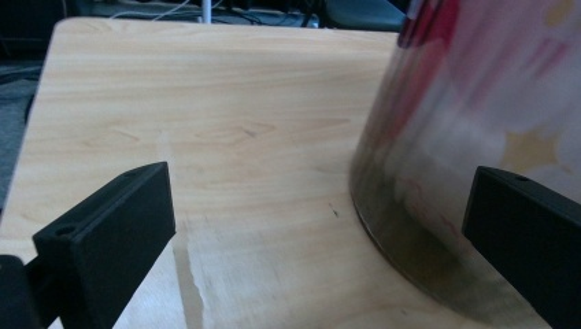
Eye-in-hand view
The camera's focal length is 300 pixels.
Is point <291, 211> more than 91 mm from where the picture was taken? yes
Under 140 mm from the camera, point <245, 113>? no
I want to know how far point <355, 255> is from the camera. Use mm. 172 mm or so.
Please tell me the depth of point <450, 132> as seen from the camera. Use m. The depth is 0.128 m.
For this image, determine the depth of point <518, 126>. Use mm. 111 mm, roughly.
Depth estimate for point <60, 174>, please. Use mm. The depth is 173 mm.
